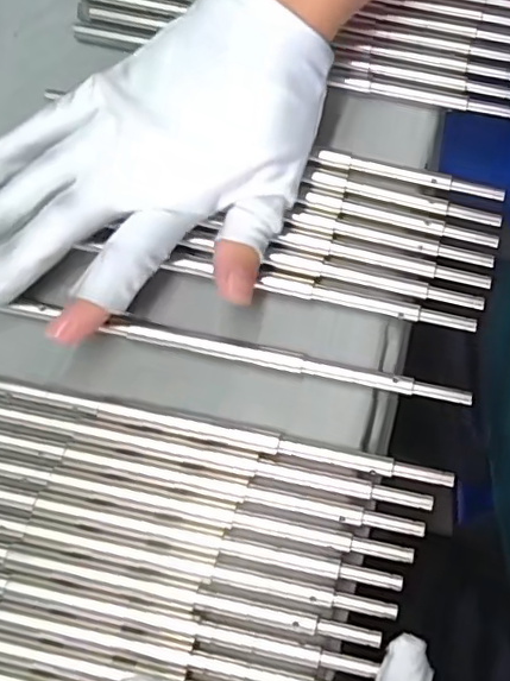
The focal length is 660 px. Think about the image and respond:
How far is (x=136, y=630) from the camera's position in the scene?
0.854 ft

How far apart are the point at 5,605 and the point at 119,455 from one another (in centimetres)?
6.5

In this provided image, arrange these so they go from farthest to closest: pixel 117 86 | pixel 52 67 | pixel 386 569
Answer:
1. pixel 52 67
2. pixel 117 86
3. pixel 386 569

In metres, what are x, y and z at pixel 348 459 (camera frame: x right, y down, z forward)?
(0.038, 0.046, 0.263)

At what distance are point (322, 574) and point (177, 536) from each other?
57 millimetres

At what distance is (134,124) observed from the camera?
270 mm

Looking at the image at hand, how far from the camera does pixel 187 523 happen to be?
0.872 feet

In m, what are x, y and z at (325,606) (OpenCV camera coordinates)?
(0.027, 0.097, 0.254)

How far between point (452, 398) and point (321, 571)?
0.270 feet

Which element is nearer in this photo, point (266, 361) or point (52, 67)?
point (266, 361)

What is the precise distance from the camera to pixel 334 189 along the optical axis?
0.29 metres

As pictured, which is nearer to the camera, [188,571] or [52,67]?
[188,571]

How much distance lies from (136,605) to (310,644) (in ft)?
0.22

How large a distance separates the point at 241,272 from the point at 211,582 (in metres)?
0.12

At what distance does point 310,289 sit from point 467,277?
0.07 meters

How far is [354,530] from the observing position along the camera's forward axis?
0.26 metres

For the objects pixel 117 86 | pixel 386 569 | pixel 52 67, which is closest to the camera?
pixel 386 569

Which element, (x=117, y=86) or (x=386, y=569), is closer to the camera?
(x=386, y=569)

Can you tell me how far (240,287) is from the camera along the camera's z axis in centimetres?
26.3

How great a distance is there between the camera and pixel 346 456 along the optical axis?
0.26 metres

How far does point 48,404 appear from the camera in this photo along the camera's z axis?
0.929 feet

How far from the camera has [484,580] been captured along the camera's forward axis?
0.39 m

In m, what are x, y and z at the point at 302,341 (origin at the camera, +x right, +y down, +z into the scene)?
(0.021, 0.000, 0.285)
